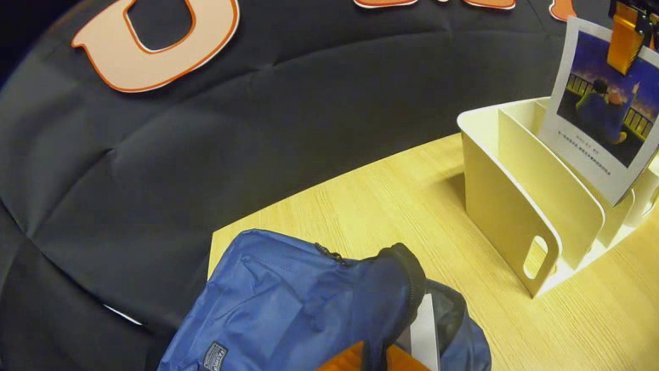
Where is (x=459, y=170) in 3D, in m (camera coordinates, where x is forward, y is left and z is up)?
(0.519, -0.265, 0.045)

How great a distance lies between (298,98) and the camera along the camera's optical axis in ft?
1.558

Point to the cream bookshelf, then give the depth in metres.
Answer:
[502, 196], 0.284 metres

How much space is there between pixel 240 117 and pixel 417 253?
1.332ft

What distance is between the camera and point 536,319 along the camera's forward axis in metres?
0.229

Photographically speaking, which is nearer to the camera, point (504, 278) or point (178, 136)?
point (504, 278)

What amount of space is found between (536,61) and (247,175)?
2.372 ft

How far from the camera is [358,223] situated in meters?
0.489

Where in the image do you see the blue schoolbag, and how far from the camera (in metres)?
(281, 316), 0.288 metres

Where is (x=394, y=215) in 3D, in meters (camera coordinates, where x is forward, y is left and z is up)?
(0.475, -0.117, -0.060)

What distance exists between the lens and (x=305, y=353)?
0.239 meters

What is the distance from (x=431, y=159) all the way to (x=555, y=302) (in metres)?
0.421

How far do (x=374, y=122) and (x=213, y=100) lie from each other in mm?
319

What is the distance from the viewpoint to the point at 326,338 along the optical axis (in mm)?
249

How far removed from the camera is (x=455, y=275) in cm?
33.4

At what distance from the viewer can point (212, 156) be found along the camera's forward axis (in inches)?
19.72

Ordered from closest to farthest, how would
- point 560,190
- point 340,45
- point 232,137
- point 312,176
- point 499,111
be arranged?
point 560,190, point 499,111, point 340,45, point 232,137, point 312,176

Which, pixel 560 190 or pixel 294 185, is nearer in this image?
pixel 560 190

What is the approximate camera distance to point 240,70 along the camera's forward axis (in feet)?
1.338
